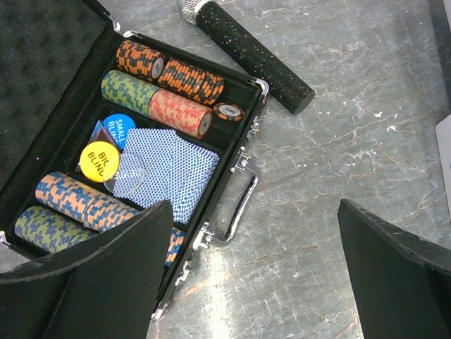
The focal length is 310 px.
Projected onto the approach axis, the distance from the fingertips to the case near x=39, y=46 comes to 9.6 inches.
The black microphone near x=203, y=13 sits 15.4 inches from the camera.
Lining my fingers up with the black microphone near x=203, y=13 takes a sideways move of 2.7 inches to the left.
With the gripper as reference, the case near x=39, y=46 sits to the left.
